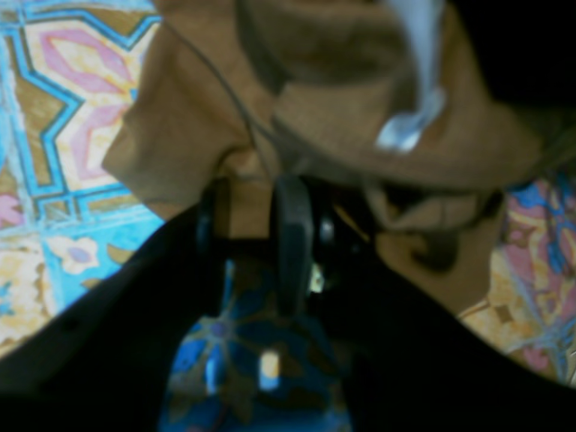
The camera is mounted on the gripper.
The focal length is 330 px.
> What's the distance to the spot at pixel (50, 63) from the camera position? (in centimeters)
11.3 cm.
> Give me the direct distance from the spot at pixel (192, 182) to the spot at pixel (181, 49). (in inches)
2.1 in.
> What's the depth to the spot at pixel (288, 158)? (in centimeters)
12.3 cm.
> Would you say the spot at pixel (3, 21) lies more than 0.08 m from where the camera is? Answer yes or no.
Yes.
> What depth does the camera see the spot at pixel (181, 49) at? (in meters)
0.121 m.
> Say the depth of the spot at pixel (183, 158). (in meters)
0.111 m.
